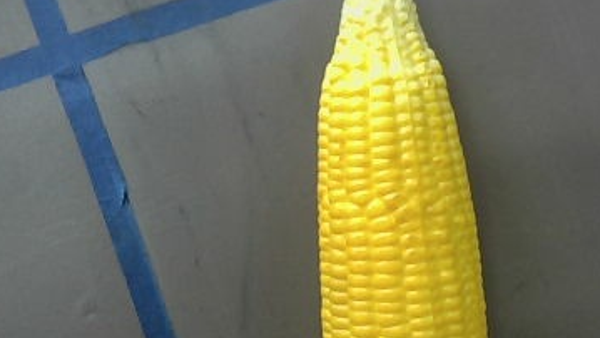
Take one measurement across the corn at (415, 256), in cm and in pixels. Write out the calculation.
True span ≈ 4.6 cm
Edge pixels: (321, 263), (479, 252)
Apparent span = √((479 − 321)² + (263 − 252)²) = 158 px
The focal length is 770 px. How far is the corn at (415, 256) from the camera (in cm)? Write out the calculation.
Depth = focal length × true span / apparent span = 770 × 4.6 / 158 = 22.4 cm
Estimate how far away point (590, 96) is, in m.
0.251
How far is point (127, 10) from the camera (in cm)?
24.9
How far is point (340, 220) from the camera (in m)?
0.220
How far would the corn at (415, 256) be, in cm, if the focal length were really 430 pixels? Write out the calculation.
Depth = focal length × true span / apparent span = 430 × 4.6 / 158 = 12.5 cm
